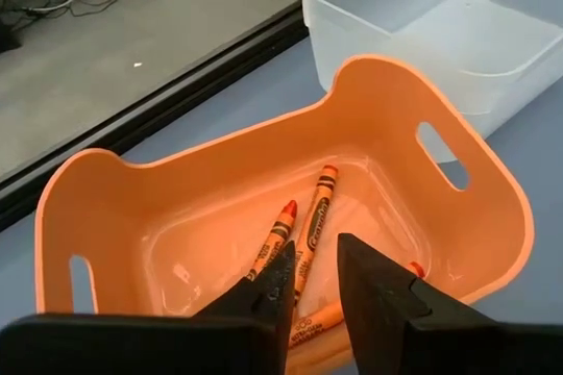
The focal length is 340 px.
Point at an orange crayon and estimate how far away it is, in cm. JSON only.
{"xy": [282, 228], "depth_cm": 16.7}
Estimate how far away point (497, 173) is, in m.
0.114
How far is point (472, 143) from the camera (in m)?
0.123
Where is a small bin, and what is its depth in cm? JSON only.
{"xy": [164, 220], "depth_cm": 17.6}
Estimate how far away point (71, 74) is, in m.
1.763
